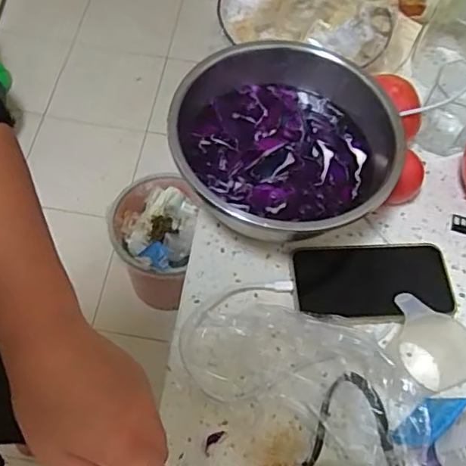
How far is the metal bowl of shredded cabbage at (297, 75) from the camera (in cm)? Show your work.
Opposite edges: (168, 142), (406, 142)
Physical span ≈ 23.4 cm
Span in pixels = 406 - 168 = 238 px
Focal length ≈ 540 px
Distance from the camera = focal length * physical span / span in pixels = 540 * 23.4 / 238 = 53.1 cm
